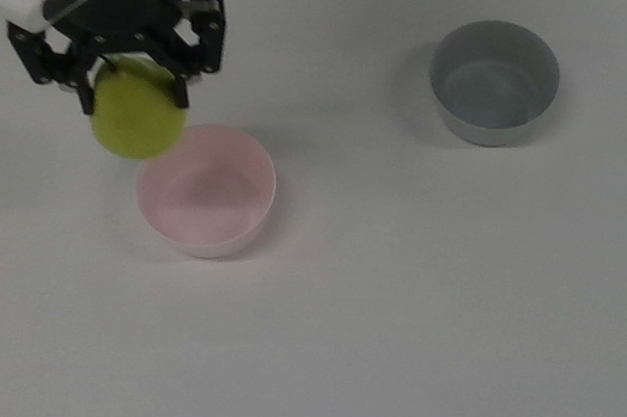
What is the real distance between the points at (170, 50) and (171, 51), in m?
0.002
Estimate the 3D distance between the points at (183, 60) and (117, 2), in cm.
11.2
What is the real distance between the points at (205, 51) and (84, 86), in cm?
9.3
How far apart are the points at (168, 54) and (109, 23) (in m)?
0.072
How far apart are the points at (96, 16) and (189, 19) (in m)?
0.079
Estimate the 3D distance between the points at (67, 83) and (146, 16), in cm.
10.9
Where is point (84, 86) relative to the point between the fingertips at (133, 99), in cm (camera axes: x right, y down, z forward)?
-2.4, -0.3, -4.0
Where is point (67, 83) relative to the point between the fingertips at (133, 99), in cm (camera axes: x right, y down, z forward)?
-3.3, -0.3, -5.0
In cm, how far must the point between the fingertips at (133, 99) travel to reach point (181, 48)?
6.4
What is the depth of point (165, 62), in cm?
74.0
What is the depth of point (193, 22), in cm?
72.5
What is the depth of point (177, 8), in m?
0.709
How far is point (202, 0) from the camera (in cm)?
72.0
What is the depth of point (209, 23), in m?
0.717
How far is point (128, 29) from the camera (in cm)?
67.4
